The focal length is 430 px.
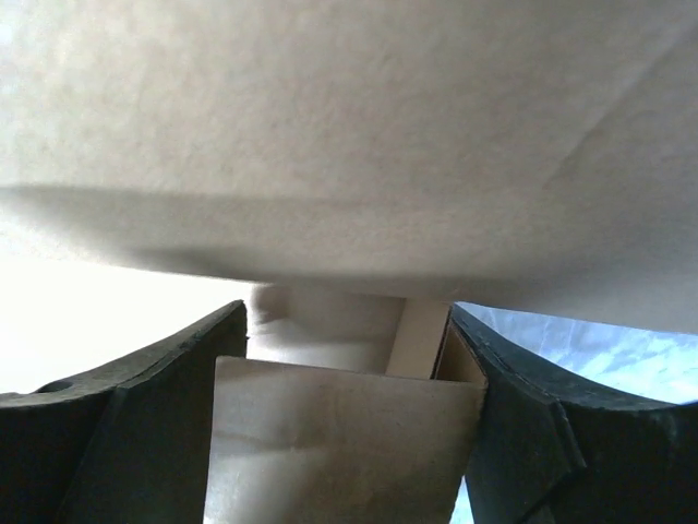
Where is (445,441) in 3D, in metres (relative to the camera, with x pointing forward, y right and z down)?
(0.105, 0.022, 0.045)

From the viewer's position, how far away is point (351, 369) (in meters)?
0.17

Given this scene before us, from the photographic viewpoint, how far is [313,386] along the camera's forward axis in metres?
0.10

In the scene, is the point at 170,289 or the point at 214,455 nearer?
the point at 214,455

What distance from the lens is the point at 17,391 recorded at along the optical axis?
0.18 meters

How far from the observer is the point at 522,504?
78 mm

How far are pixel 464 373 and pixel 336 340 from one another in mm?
58

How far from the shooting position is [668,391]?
16.4cm

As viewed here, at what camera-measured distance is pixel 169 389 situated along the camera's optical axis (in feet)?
0.30

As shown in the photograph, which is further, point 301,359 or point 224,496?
point 301,359

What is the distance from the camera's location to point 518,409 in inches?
3.08

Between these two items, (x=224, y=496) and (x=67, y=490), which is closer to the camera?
(x=67, y=490)

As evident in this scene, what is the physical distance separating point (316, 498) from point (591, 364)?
0.376ft

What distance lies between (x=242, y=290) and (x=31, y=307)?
0.280 feet

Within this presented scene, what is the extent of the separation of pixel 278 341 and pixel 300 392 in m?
0.06

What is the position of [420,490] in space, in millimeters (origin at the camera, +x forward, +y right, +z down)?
(109, 16, 59)

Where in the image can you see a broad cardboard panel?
[349, 131]

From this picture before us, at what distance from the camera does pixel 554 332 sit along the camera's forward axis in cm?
15.9
